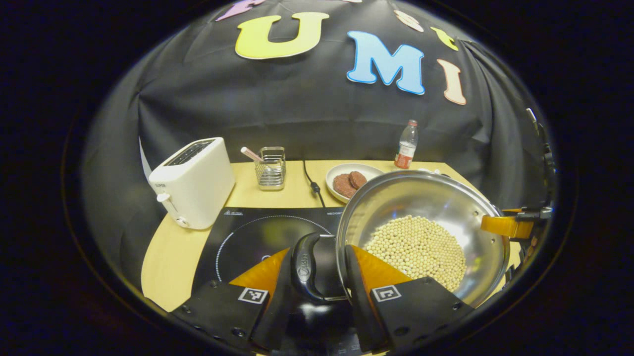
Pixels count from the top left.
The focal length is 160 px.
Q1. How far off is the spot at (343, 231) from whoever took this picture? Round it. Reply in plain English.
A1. 0.15 metres.

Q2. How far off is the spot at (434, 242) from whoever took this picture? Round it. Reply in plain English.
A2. 0.18 metres.

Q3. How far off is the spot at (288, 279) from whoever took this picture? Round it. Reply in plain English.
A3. 0.09 metres.

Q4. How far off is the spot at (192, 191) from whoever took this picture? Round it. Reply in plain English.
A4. 0.25 metres.

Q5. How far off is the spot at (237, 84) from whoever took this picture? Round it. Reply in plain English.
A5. 0.40 metres.

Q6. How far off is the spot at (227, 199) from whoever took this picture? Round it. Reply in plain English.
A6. 0.42 metres.

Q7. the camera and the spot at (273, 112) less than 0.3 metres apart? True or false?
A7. False.

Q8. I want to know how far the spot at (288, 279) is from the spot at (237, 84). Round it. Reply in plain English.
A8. Roughly 0.61 metres in a straight line.

